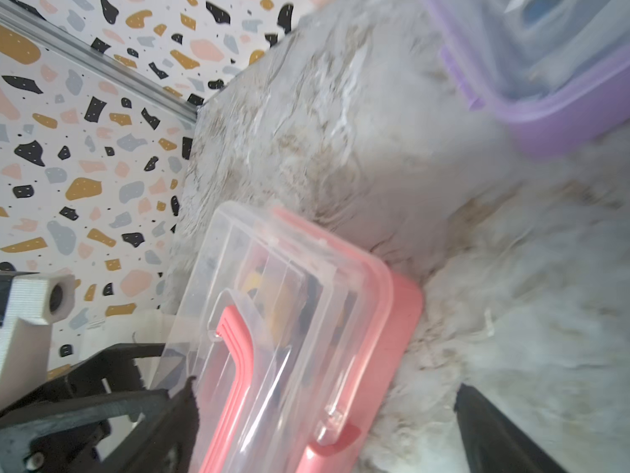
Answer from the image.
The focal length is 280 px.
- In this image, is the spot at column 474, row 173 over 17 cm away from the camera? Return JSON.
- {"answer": true}
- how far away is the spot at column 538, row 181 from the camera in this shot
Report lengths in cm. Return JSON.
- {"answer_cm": 18.8}
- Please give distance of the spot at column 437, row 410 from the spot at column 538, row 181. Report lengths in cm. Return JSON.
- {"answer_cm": 16.8}
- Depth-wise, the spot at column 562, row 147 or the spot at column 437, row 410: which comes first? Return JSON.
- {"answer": "spot at column 562, row 147"}
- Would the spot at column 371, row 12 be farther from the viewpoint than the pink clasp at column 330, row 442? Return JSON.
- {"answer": true}
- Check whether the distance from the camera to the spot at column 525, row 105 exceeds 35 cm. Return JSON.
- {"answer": false}
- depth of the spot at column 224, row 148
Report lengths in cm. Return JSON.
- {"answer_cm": 55.5}
